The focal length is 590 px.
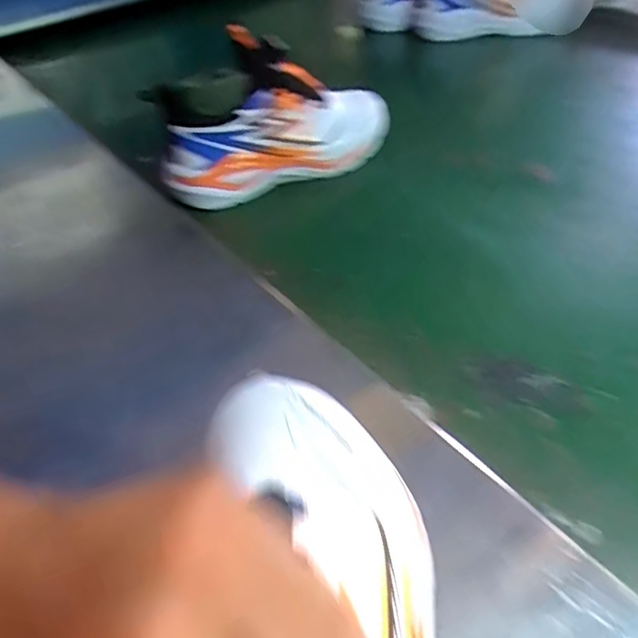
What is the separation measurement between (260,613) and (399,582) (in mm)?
98

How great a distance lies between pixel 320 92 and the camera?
2.045 ft

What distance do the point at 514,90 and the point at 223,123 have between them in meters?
0.652

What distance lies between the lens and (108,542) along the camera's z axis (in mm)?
147

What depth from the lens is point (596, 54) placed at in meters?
1.024

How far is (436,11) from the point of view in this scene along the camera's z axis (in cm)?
89.5

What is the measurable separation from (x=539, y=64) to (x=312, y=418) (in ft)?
3.177

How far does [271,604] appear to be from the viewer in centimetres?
14.7

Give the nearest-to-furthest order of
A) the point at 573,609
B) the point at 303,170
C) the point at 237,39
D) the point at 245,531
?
the point at 245,531, the point at 573,609, the point at 237,39, the point at 303,170

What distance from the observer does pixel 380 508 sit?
250 millimetres

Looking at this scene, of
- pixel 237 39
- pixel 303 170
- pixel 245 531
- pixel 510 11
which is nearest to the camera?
pixel 245 531

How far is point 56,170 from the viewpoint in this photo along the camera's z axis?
3.671 ft

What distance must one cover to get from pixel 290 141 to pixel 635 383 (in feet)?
1.268

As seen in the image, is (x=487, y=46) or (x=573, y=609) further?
(x=487, y=46)

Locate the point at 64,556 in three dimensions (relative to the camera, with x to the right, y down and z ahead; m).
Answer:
(-0.064, 0.060, 0.148)

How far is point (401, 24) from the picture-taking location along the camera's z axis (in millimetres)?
1009

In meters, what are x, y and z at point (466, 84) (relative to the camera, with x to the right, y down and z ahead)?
(0.246, -0.392, 0.979)

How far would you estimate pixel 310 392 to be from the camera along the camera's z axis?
0.299 metres

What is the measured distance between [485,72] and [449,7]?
13.2 cm

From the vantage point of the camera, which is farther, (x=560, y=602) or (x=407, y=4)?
(x=407, y=4)

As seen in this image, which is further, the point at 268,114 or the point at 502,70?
the point at 502,70

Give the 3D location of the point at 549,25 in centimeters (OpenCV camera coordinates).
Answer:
(40.4, -51.4, 102.7)
